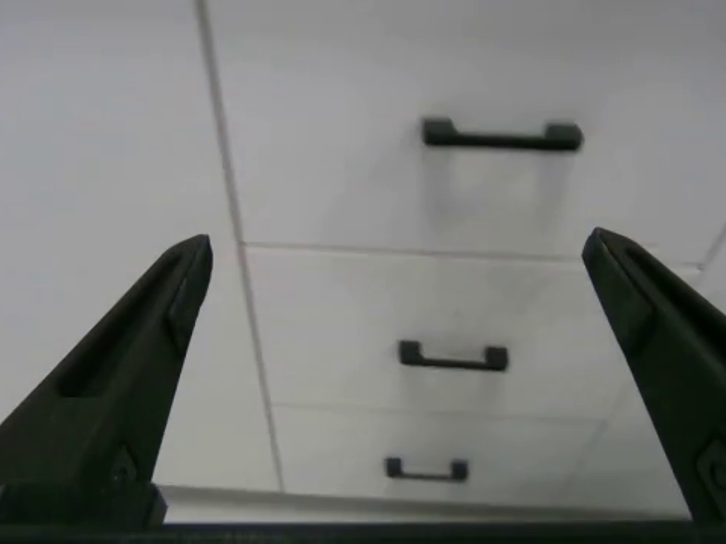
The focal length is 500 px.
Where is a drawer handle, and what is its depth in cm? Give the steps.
Pixel: (560, 138)
Opposite edges: (422, 132), (582, 138)
Apparent size = sqrt((582 - 422)^2 + (138 - 132)^2) = 160 px
Real size ≈ 10.5 cm
Distance from the camera = focal length * real size / apparent size = 500 * 10.5 / 160 = 32.8 cm
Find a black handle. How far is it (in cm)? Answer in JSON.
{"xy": [395, 473], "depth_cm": 59.7}
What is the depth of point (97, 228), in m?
0.379
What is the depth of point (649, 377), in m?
0.105
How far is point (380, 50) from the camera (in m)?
0.299
